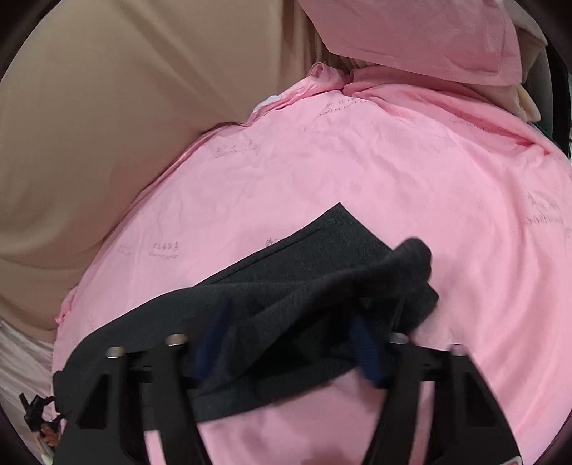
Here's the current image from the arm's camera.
[request] Given 50 centimeters, is the surface at <329, 179> nearer the camera than that? Return a boolean.
[reply] true
[request] So how far away from us is the surface at <355, 181> in this picture in centimetres? No need to be exact.
[reply] 18 centimeters
[request] What's the straight distance from the surface at <329, 179> over to the surface at <355, 181> in centimetres? No need to be exact.
[reply] 3 centimeters
[request] Which one is closer to the lens, the surface at <324, 152> or the surface at <378, 365>, in this image?
[reply] the surface at <378, 365>
